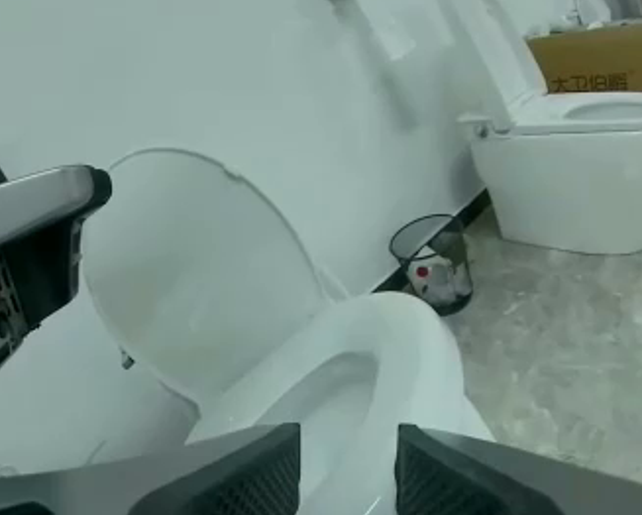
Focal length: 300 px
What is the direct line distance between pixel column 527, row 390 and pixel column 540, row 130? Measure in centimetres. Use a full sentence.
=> Between pixel column 527, row 390 and pixel column 540, row 130, the distance is 70.1 cm.
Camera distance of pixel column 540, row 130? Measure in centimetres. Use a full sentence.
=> The distance from the camera to pixel column 540, row 130 is 67.3 cm.
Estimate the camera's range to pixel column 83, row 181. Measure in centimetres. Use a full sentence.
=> The distance from the camera to pixel column 83, row 181 is 15.6 cm.
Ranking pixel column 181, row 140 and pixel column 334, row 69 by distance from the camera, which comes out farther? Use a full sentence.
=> Given pixel column 181, row 140 and pixel column 334, row 69, the farther one from the lens is pixel column 334, row 69.
